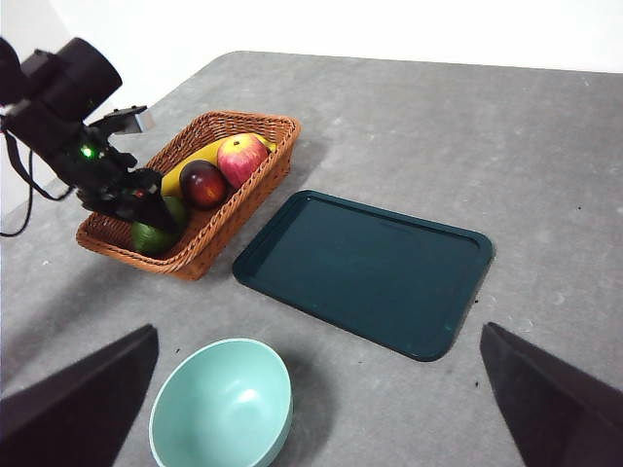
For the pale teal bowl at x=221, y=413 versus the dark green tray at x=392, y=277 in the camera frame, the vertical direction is down.
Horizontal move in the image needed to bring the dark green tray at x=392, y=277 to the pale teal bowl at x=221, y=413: left.
